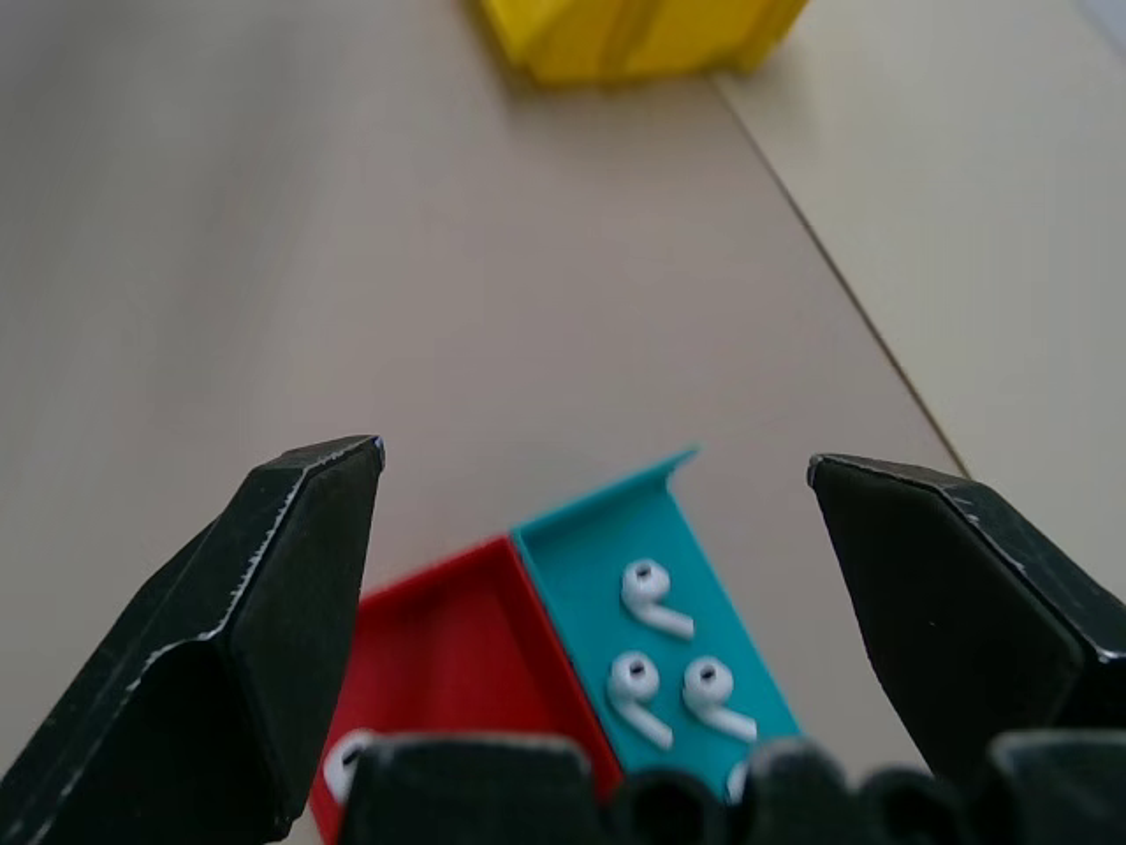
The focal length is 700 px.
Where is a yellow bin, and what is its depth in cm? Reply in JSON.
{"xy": [569, 43], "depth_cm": 28.1}
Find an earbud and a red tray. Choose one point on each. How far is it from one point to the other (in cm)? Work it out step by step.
Earbud: at (646, 581), depth ≈ 20.8 cm
Red tray: at (454, 646), depth ≈ 18.9 cm
Offset across the image ≈ 5.7 cm
Depth offset = 20.8 − 18.9 = 1.9 cm
Total distance = √(offset across the image² + depth offset²) = √(5.7² + 1.9²) = 6.0 cm
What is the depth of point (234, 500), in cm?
7.1
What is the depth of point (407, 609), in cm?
18.9
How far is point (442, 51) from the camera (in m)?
0.293
